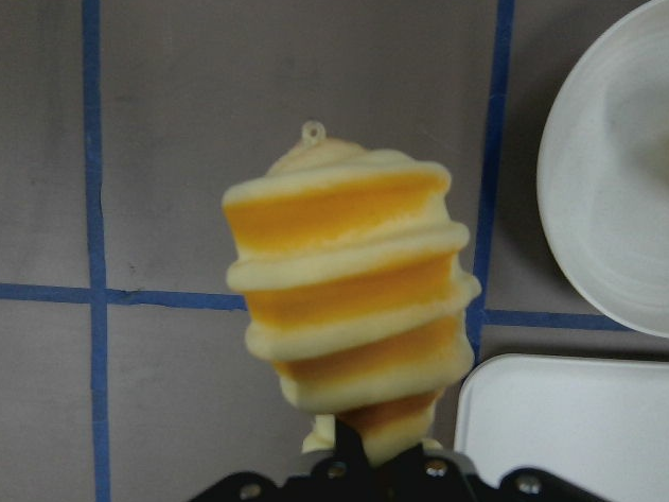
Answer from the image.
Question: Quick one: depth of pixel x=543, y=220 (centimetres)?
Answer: 28.0 centimetres

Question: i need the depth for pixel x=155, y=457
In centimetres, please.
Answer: 32.7 centimetres

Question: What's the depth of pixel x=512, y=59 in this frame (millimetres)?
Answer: 290 millimetres

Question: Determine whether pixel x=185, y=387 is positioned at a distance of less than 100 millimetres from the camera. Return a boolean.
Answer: False

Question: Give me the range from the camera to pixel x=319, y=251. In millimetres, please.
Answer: 115 millimetres

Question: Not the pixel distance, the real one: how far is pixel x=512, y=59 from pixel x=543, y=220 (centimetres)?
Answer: 9.6 centimetres

